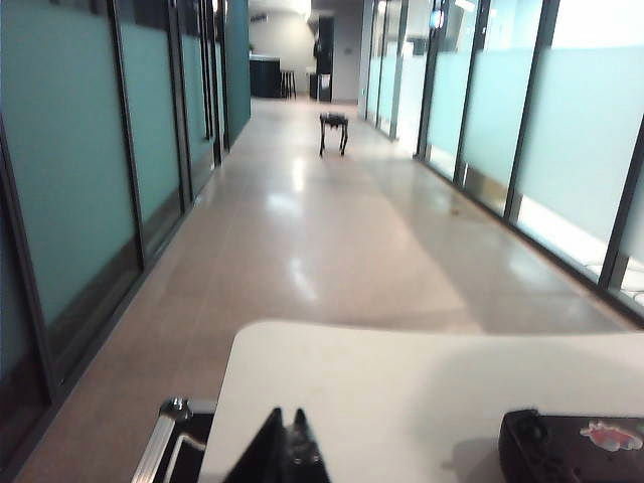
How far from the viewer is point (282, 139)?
5869mm

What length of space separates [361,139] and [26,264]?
5392 mm

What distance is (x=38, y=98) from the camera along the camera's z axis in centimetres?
129.7

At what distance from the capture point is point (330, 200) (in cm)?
359.6

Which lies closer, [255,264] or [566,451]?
[566,451]

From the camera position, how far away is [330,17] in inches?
239.89

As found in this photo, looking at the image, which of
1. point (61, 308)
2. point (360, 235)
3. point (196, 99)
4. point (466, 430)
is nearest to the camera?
point (466, 430)

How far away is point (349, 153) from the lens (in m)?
5.379

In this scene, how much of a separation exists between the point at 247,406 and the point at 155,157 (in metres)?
2.216

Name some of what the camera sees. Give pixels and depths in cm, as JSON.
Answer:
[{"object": "floor", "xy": [303, 192], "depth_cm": 377.2}]

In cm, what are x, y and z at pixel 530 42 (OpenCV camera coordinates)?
(126.7, -126.6, 290.6)

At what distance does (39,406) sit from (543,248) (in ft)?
8.506

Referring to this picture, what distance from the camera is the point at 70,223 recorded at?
151.5 centimetres

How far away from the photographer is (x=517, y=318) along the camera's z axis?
2.033 metres

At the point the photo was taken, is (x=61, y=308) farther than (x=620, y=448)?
Yes

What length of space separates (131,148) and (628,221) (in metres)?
2.259

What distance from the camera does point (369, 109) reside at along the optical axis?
6.482 m

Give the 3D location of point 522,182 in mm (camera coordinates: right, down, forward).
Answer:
(1260, -394, 3006)
